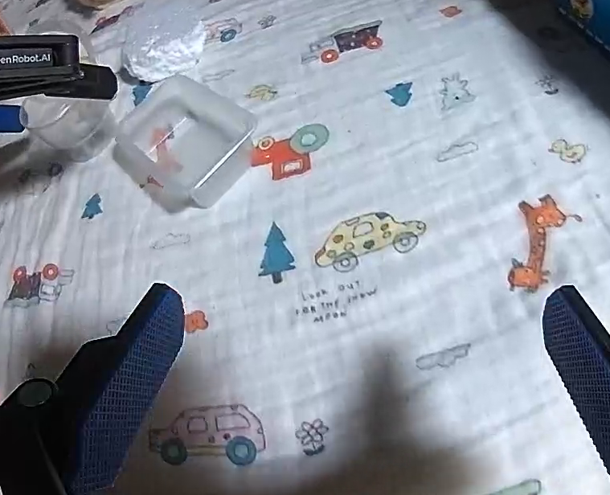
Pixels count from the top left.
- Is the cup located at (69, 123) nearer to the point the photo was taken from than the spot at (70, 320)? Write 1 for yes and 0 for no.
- 0
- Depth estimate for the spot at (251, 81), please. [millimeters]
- approx. 310 mm
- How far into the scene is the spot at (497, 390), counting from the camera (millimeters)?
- approx. 176 mm
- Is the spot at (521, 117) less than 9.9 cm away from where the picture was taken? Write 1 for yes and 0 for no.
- 0
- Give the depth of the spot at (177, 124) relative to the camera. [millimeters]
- approx. 306 mm
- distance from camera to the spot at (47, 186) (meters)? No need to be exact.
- approx. 0.32 m
